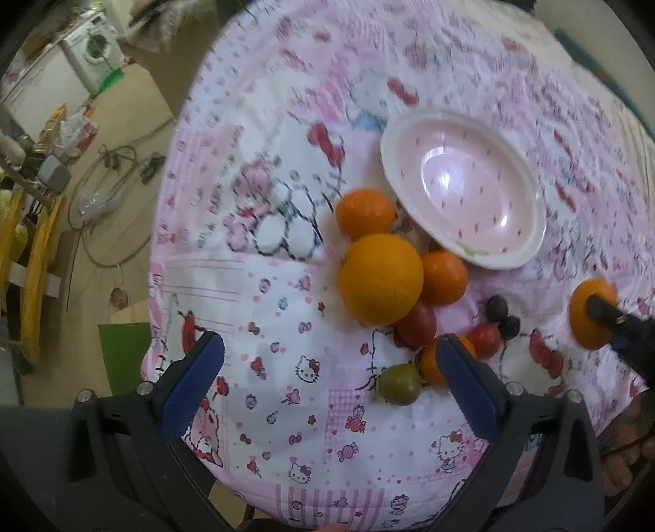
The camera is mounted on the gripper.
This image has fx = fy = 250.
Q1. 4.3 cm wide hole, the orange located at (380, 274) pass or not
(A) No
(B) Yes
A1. A

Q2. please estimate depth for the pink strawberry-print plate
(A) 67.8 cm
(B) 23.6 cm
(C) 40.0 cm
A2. B

